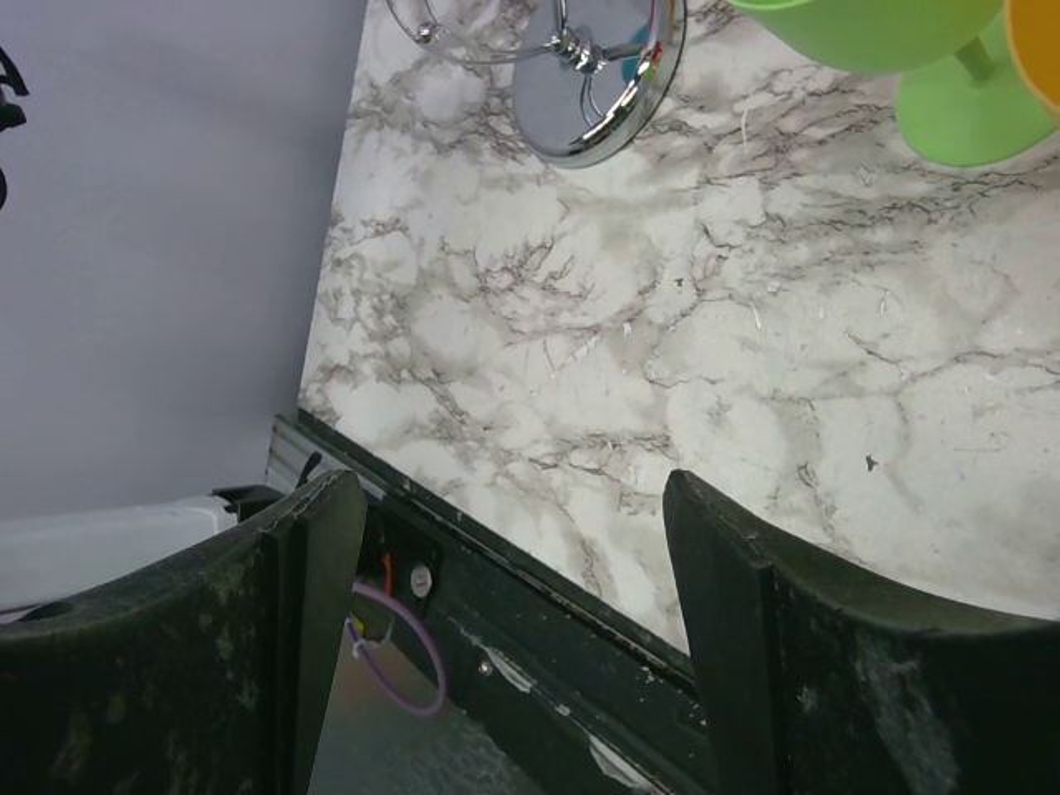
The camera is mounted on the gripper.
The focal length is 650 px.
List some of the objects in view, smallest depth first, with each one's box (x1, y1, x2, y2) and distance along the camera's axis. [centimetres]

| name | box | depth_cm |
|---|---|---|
| green plastic cup | [730, 0, 1055, 166] | 28.8 |
| round chrome mirror | [388, 0, 686, 167] | 43.6 |

